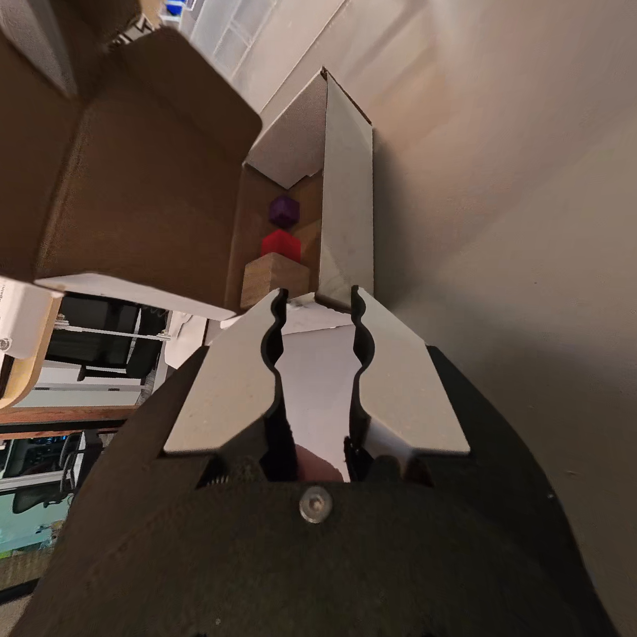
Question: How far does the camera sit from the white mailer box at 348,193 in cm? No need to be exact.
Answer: 17 cm

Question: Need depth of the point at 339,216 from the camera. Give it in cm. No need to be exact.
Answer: 16 cm

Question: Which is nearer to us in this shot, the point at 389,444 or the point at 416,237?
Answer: the point at 389,444

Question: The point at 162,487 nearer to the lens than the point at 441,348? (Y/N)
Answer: Y

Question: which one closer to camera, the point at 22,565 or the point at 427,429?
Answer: the point at 427,429

